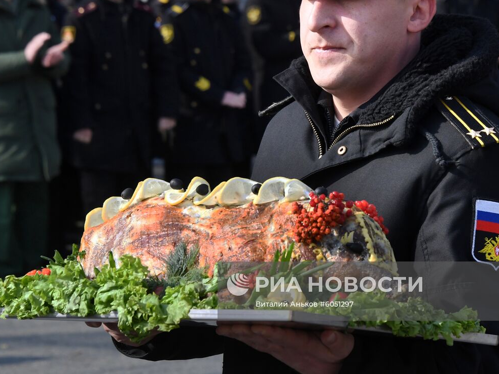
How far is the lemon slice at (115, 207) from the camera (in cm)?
244.7
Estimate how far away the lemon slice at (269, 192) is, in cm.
220.9
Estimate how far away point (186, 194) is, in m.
2.303
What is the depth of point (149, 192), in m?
2.383
